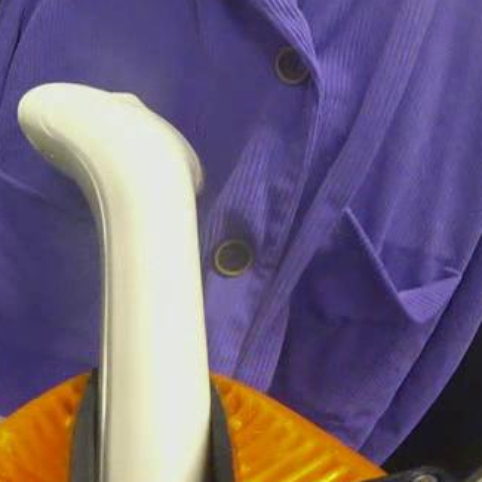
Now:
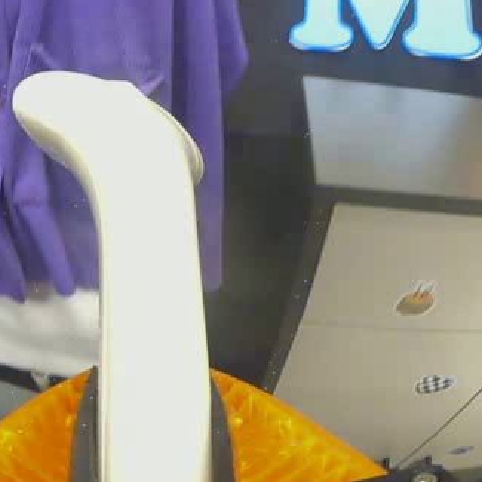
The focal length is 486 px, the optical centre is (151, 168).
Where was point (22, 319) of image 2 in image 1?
out of view
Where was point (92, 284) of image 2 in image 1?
hidden
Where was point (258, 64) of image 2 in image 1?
hidden
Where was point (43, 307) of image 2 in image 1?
out of view
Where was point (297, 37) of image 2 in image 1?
hidden
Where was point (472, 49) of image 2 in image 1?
out of view
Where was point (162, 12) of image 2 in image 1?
out of view
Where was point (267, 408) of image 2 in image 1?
on the gripper
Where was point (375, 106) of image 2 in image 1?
out of view
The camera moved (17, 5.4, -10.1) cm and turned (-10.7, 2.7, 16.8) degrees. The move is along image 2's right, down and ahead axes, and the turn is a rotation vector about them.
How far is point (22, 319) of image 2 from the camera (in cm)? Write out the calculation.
Match in image 1: out of view, so can't triangulate
Depth by eye ≈ 43.0 cm
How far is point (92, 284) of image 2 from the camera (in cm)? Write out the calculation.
Match in image 1: hidden, so can't triangulate
Depth by eye ≈ 41.5 cm
